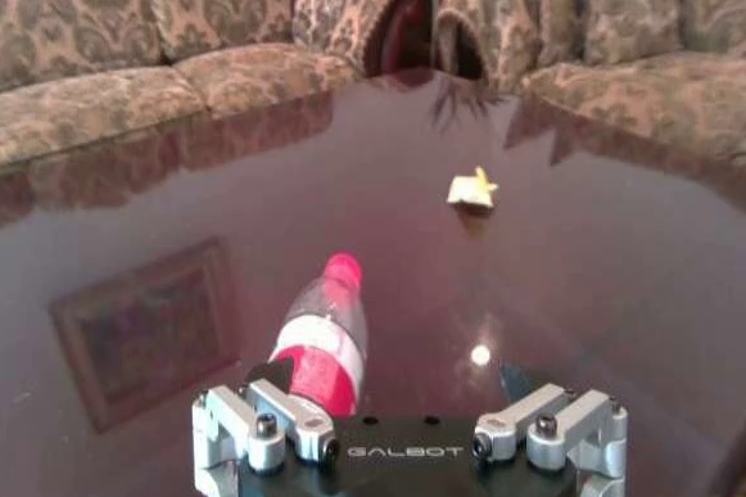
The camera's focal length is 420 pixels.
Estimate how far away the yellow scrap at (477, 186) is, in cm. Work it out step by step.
Actual size ≈ 6.1 cm
Endpoints: (452, 184), (496, 188)
Apparent size = √((496 - 452)² + (188 - 184)²) = 44 px
Depth = focal length × actual size / apparent size = 420 × 6.1 / 44 = 58.2 cm
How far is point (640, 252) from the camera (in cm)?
46.7
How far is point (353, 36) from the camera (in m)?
1.434
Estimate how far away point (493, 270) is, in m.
0.457
